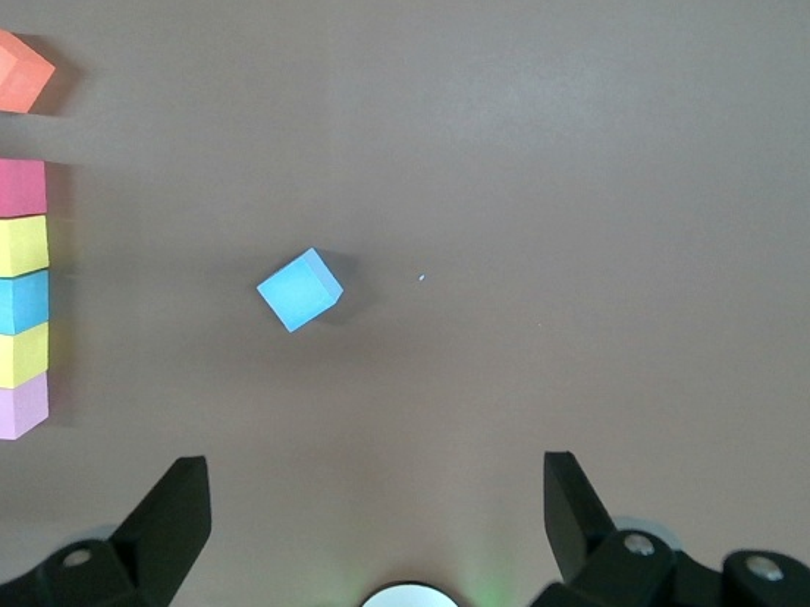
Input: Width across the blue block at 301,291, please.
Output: About 7.0 cm.
